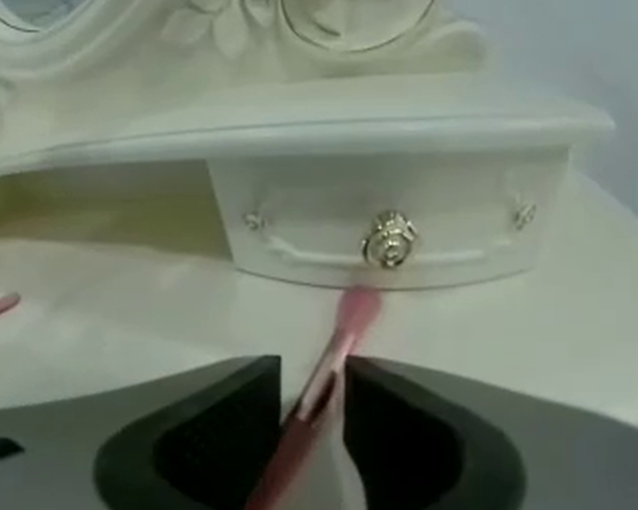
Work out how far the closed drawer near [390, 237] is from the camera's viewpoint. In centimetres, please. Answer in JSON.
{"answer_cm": 12.8}
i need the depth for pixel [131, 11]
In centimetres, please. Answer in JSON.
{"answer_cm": 15.8}
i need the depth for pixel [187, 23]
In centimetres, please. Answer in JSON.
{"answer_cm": 17.2}
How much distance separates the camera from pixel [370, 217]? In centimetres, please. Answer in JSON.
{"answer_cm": 12.7}
